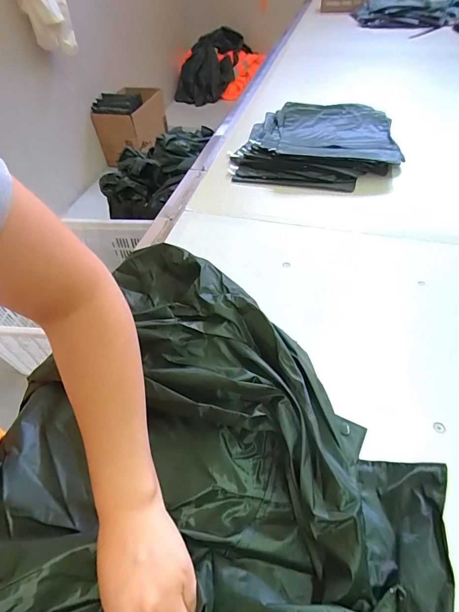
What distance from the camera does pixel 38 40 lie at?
1680mm

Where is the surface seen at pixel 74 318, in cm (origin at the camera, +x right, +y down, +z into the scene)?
(-13.1, 1.0, 29.7)

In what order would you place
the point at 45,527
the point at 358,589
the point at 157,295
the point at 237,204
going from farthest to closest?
the point at 237,204 > the point at 157,295 > the point at 45,527 > the point at 358,589

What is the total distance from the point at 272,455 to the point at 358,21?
6.903 feet

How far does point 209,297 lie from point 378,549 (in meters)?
0.313

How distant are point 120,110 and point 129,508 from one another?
7.701 ft

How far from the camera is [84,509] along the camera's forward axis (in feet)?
1.211

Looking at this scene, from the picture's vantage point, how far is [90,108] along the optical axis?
84.14 inches

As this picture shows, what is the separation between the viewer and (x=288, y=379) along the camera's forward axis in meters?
0.390

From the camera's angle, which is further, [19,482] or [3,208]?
[19,482]

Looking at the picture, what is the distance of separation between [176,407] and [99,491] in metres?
0.117

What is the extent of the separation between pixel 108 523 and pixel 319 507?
0.184m

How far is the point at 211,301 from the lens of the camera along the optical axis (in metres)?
0.446

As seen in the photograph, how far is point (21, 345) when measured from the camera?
47.39 inches

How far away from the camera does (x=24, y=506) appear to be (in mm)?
371

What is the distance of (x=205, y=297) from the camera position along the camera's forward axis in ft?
1.472

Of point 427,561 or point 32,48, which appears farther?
point 32,48

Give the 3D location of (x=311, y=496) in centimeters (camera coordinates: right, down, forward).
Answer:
(7.7, 17.7, 32.7)

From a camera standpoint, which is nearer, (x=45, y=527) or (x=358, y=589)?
(x=358, y=589)

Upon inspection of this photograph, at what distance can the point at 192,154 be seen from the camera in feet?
4.928

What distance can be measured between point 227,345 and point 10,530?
0.970 ft

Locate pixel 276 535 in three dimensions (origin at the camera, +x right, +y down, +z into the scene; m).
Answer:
(0.045, 0.221, 0.340)

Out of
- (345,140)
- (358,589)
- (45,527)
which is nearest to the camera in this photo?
(358,589)
